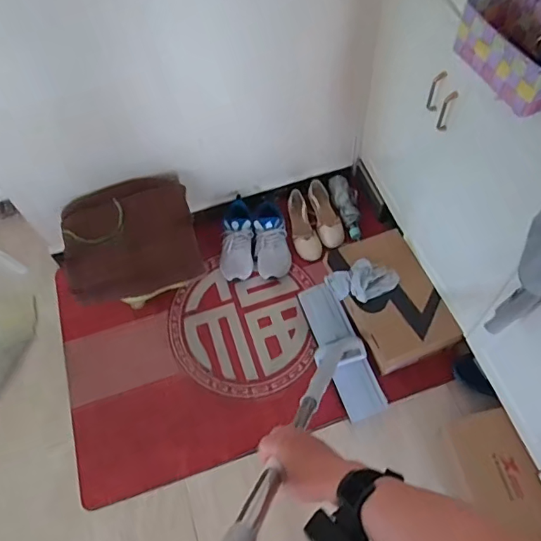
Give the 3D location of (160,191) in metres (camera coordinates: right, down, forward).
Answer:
(-0.317, -0.227, 1.390)

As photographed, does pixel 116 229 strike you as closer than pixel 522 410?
No

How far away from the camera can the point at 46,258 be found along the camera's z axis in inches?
66.97

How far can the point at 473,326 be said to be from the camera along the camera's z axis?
1.33 meters

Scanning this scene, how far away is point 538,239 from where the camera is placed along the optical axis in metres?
0.84

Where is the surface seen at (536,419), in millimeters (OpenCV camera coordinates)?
(609, 342, 1104)

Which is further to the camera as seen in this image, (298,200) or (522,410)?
(298,200)

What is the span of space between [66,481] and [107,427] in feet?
0.56

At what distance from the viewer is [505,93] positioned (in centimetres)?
81.1

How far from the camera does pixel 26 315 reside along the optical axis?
163.0 cm

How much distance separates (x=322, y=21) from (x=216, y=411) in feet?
3.85

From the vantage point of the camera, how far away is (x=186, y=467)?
1389 mm

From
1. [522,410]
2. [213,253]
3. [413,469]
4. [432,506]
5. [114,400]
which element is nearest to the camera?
[432,506]

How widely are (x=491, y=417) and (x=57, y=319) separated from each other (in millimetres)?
1368

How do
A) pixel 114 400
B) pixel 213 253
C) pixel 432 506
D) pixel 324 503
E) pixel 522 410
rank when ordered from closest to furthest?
pixel 432 506 < pixel 324 503 < pixel 522 410 < pixel 114 400 < pixel 213 253

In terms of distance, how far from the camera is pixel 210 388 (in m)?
1.46

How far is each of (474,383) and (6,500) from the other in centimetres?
134.0

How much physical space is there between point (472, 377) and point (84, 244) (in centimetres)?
117.7

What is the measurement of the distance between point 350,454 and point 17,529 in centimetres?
91.3

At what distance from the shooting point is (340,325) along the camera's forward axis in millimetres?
1472

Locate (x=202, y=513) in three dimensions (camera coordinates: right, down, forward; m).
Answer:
(-0.182, 0.648, 1.286)

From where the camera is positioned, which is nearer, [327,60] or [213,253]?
[327,60]

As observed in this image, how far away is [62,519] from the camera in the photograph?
1287 mm
